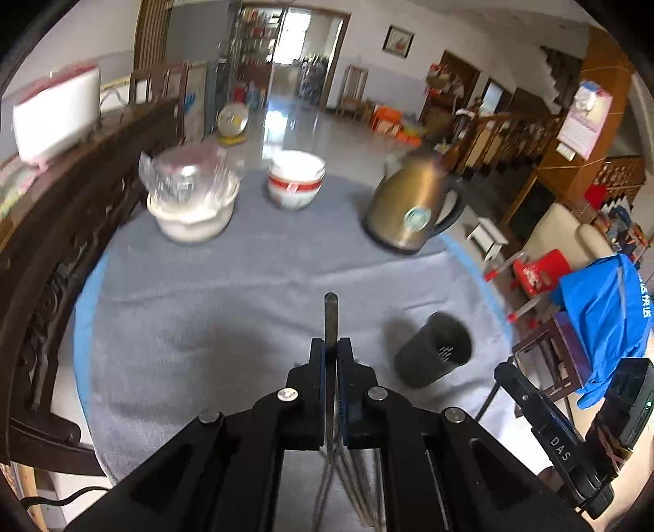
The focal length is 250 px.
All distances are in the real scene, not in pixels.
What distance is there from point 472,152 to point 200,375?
3.419 m

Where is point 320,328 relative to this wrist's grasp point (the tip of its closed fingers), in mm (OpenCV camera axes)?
(-9, 37, 244)

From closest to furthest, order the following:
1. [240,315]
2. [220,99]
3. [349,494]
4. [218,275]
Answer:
[349,494], [240,315], [218,275], [220,99]

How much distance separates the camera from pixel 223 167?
37.5 cm

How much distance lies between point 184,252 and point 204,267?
0.193 ft

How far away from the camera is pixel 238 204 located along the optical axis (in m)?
0.525

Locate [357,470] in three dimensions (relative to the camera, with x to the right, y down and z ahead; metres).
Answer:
(0.040, 0.237, 0.249)

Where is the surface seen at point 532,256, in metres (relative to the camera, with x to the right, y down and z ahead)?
(1.517, -0.182, 1.381)

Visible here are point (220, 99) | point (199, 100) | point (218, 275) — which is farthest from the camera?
point (220, 99)

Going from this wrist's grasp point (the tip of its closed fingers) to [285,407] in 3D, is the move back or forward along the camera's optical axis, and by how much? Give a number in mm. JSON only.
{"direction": "back", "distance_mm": 52}

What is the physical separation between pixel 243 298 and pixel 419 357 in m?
0.273

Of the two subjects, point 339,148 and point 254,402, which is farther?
point 339,148

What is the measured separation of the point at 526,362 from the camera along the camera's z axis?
3.743 ft

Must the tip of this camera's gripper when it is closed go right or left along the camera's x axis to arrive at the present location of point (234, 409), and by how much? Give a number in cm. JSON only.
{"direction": "left", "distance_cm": 11.5}

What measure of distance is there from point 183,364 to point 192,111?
7.222 ft

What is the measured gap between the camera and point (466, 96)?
134.65 inches

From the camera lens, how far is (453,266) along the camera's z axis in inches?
21.45

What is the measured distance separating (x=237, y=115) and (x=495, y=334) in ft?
8.333

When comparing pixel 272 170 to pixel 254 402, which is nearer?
pixel 254 402

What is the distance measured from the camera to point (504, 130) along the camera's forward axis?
215.7 centimetres

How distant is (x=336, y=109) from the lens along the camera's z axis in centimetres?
367.4

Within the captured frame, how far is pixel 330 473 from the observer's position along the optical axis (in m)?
0.241

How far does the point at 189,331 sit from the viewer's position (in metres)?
0.321

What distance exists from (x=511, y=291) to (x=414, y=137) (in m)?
3.163

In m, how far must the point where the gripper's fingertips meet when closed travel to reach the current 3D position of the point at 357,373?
0.034

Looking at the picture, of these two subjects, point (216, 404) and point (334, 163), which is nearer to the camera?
point (216, 404)

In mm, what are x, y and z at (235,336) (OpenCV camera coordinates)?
(-129, 79, 335)
